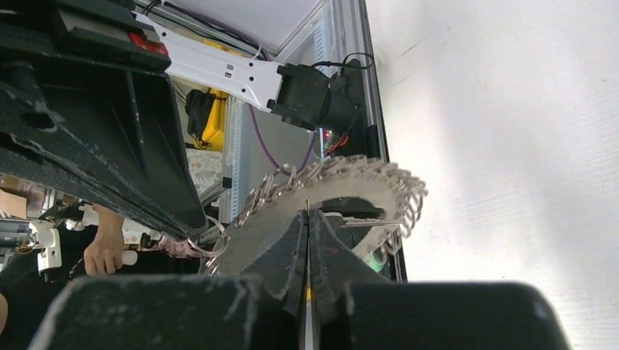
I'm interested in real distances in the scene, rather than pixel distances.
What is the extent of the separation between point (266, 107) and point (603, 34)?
357 mm

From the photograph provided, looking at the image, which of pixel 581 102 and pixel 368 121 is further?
pixel 368 121

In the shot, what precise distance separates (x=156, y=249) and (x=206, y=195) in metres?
0.292

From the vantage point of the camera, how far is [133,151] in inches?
6.04

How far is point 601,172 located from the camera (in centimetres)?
27.6

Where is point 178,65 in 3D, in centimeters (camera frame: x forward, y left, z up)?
(41.9, 16.2, 13.6)

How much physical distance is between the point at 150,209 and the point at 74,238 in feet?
3.163

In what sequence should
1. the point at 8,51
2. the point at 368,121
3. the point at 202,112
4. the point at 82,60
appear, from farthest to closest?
the point at 202,112 → the point at 368,121 → the point at 82,60 → the point at 8,51

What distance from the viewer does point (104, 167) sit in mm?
137

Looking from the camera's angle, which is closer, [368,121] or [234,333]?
[234,333]

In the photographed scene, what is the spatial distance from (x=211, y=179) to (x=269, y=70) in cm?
220.0

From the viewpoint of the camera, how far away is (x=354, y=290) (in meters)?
0.033

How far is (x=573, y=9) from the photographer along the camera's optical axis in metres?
0.319

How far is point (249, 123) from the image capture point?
89.2cm

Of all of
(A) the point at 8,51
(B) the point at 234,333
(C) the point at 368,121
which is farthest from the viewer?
(C) the point at 368,121

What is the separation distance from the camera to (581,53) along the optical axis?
30.5 cm

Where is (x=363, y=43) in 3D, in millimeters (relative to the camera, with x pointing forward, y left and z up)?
(565, -90, 220)

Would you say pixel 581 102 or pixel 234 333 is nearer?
pixel 234 333

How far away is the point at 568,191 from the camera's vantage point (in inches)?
11.50

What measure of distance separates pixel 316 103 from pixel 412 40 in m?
0.164

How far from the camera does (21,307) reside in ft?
3.021

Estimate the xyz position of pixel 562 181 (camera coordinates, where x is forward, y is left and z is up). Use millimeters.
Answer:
(297, -225, -6)

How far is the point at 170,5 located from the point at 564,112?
0.716m
